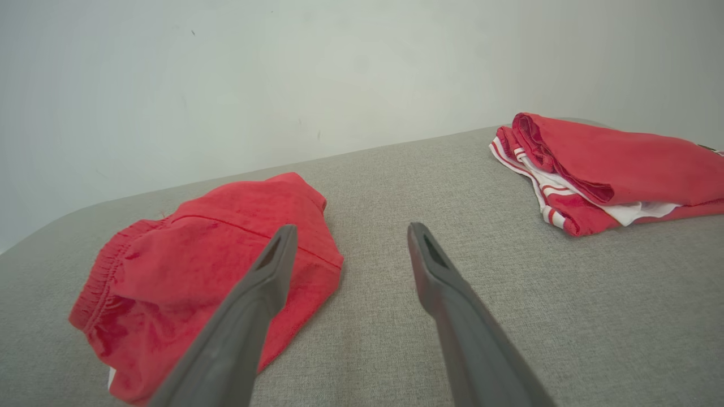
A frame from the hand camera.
In terms of depth, which comes first from the camera: the point at x=410, y=298 or the point at x=357, y=379?
Answer:
the point at x=357, y=379
depth of the point at x=541, y=353
Measure in m.
Answer:
about 0.156 meters
Which of these is closer to the viewer: the point at x=228, y=72 or the point at x=193, y=173?
Answer:
the point at x=228, y=72
Estimate the distance that separates the point at x=228, y=72 and the point at x=357, y=379. Measure in m.
Answer:
about 0.620 meters
Kindly provide the distance between the point at x=249, y=127 and the point at x=541, y=353. Measure in m.
Answer:
about 0.643 meters
